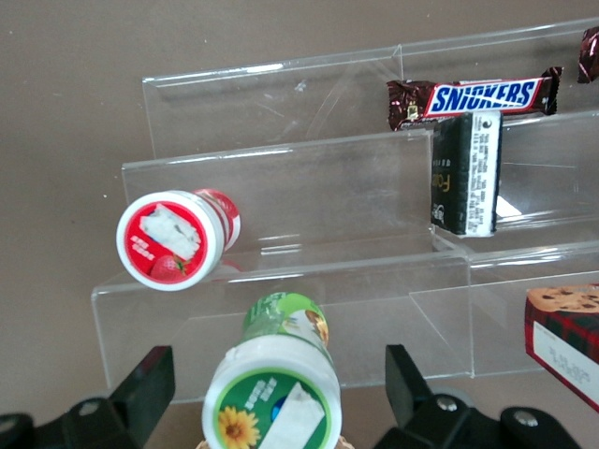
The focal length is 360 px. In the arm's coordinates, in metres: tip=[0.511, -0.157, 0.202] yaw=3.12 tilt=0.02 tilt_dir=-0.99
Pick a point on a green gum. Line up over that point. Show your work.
Green gum: pixel (272, 393)
Where the gripper would land: (281, 348)
Gap right in the picture ≈ -0.002 m
Gap up in the picture ≈ -0.008 m
Picture right, in the arm's axes = (cos(yaw), sin(yaw)) = (cos(3.12), sin(3.12)) = (-1.000, 0.022)
Picture up, in the arm's axes = (-sin(yaw), cos(yaw)) = (-0.022, -1.000)
Move = gap right × picture right + gap up × picture up = -0.002 × (-1.000, 0.022) + (-0.008) × (-0.022, -1.000) = (0.002, 0.008) m
Target = tip + move = (0.511, -0.157) + (0.002, 0.008) = (0.513, -0.149) m
Length of the move = √(0.002² + 0.008²) = 0.008 m
Lined up already (within 0.02 m)? 0.008 < 0.02, so yes
